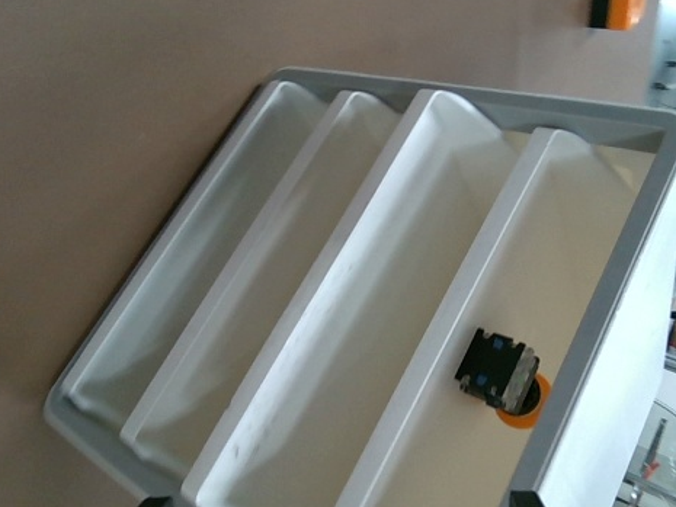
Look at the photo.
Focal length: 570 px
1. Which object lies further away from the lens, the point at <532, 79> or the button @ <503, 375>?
the point at <532, 79>
